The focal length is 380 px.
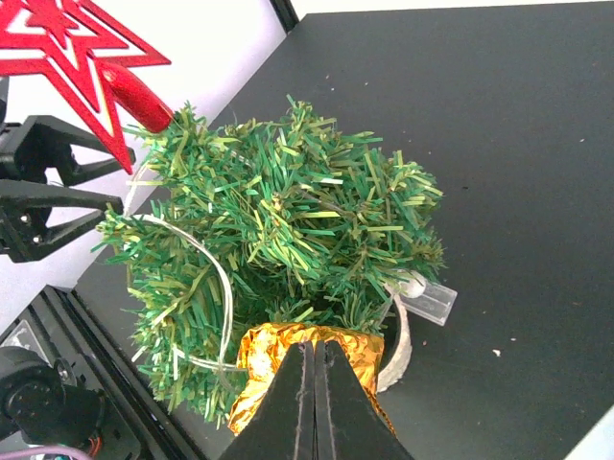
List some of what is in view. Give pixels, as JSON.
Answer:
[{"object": "gold foil ornament", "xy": [267, 358]}]

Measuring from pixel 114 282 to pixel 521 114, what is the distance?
620 mm

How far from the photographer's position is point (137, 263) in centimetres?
15.9

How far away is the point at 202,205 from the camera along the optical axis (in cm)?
18.3

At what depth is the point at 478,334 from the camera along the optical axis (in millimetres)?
333

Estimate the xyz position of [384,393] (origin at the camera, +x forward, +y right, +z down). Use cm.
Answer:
(34.1, 7.4, 14.8)

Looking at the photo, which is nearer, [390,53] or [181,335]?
[181,335]

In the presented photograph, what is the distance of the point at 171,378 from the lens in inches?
7.41

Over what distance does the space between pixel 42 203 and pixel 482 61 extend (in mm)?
535

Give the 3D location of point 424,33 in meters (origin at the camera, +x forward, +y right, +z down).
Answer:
(0.591, 0.193, -0.315)

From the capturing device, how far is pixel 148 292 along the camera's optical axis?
0.530 feet

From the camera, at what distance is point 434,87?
518mm

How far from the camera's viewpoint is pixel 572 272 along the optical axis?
1.072 feet

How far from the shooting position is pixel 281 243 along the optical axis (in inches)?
5.81

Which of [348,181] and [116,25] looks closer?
[116,25]

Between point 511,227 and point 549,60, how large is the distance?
24.5 cm

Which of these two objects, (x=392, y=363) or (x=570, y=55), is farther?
(x=570, y=55)

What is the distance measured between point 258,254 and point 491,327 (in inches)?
10.10
